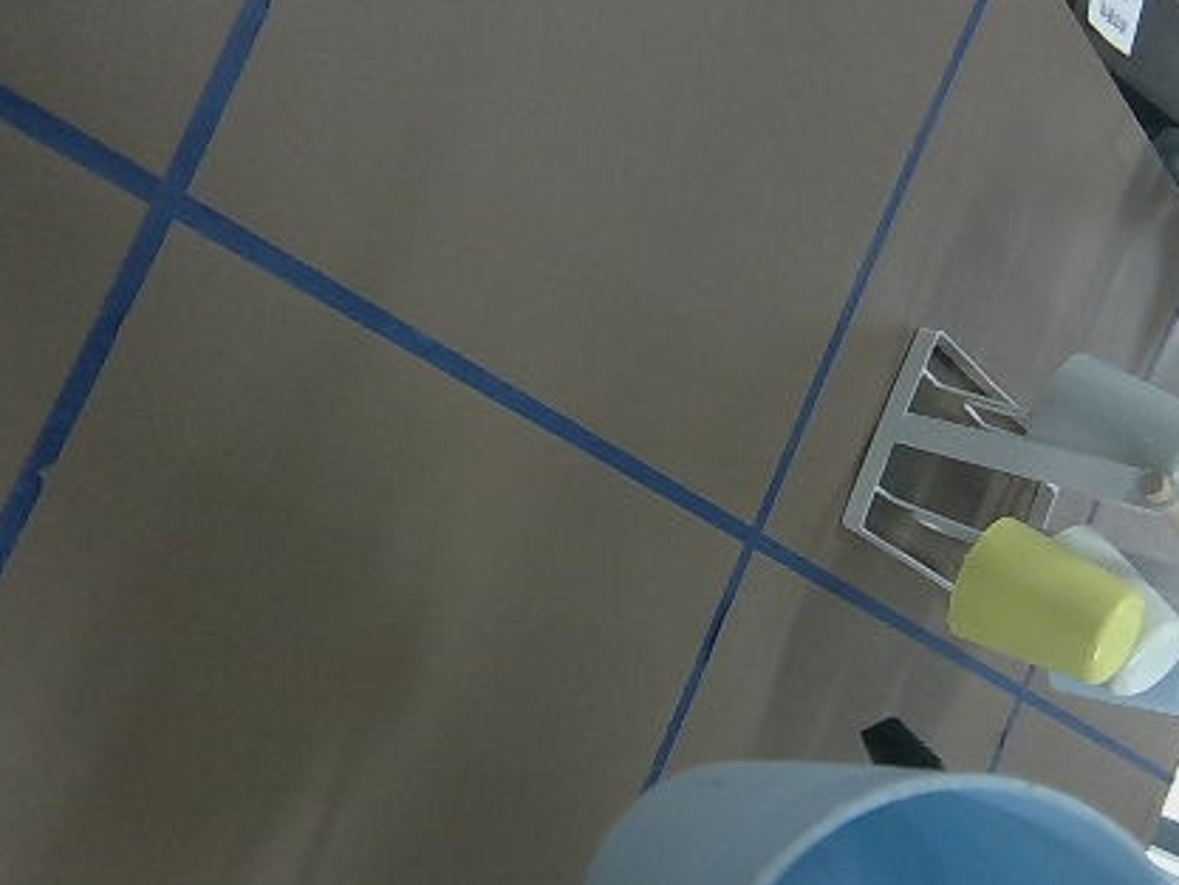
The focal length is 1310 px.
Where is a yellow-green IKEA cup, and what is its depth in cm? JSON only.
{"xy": [1030, 600], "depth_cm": 70.9}
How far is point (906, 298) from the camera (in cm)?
78.4
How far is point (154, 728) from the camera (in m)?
0.497
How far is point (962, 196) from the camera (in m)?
0.801
